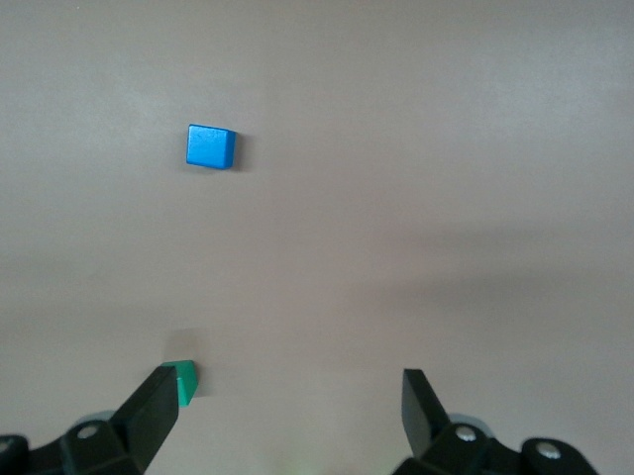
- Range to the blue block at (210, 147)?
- Around 48.0cm.
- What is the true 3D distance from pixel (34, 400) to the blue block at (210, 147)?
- Around 50.6cm.
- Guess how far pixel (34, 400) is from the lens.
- Around 60.6cm.
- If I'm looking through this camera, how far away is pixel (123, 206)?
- Around 54.2cm.
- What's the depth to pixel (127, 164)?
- Around 53.0cm.
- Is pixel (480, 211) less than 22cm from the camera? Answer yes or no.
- No.
